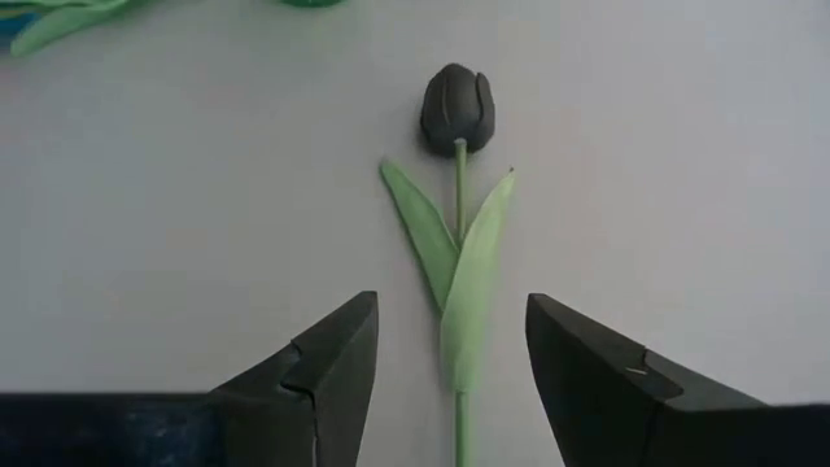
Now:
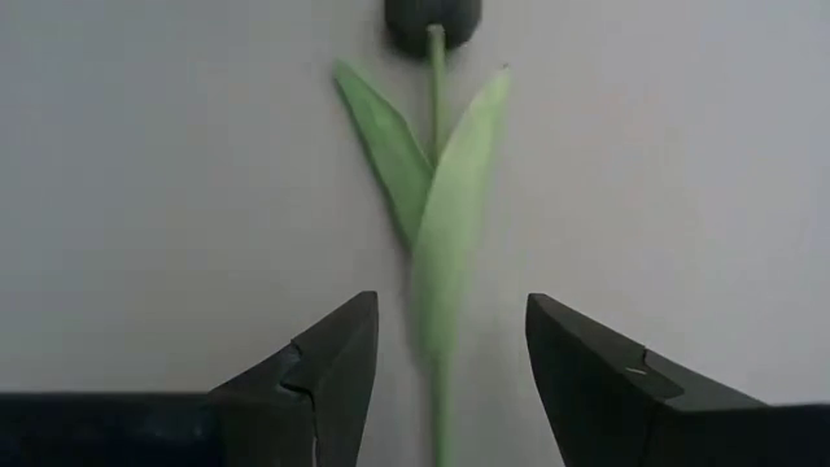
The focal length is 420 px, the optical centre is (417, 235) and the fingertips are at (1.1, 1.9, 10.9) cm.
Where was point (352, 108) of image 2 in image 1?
[395, 196]
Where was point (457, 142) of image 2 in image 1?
[476, 229]
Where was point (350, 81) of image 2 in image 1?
[395, 177]
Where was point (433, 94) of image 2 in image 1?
[458, 190]
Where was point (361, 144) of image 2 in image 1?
[401, 224]
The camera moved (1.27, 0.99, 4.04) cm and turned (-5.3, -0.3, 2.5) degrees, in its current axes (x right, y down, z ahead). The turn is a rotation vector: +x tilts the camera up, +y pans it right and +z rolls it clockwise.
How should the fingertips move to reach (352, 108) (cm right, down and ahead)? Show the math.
Match in image 1: (395, 196)
Lens distortion: small
Corrected for the turn = (395, 196) rotated by (5.3, 0.3, -2.5) degrees = (394, 157)
Parallax in y = 157 - 108 = 49 px
Pixels from centre = 157 - 235 = -78 px
Depth = (focal length * move down - pixels from centre * move ahead) / parallax = (420 * 0.99 - (-78) * 4.04) / 49 = (415.8 - (-315.12)) / 49 = 730.92 / 49 = 14.9 cm
Right of the camera = (x - centre x) * depth / focal length = (352 - 417) * 14.9 / 420 = -2.3 cm
Down from the camera = (y - centre y) * depth / focal length = (108 - 235) * 14.9 / 420 = -4.5 cm
From the fingertips = (right, down, depth) - fingertips = (-2.3, -4.5, 14.9) - (1.1, 1.9, 10.9) = (-3.4, -6.4, 4.0) cm
Between the fingers? no
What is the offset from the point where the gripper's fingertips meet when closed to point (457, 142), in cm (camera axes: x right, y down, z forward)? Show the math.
Match in image 1: (476, 229)
Lens distortion: small
Corrected for the turn = (476, 229) rotated by (5.3, 0.3, -2.5) degrees = (477, 187)
Parallax in y = 187 - 142 = 45 px
Pixels from centre = 187 - 235 = -48 px
Depth = (focal length * move down - pixels from centre * move ahead) / parallax = (420 * 0.99 - (-48) * 4.04) / 45 = (415.8 - (-193.92)) / 45 = 609.72 / 45 = 13.5 cm
Right of the camera = (x - centre x) * depth / focal length = (457 - 417) * 13.5 / 420 = 1.3 cm
Down from the camera = (y - centre y) * depth / focal length = (142 - 235) * 13.5 / 420 = -3.0 cm
From the fingertips = (right, down, depth) - fingertips = (1.3, -3.0, 13.5) - (1.1, 1.9, 10.9) = (0.2, -4.9, 2.6) cm
Between the fingers? no
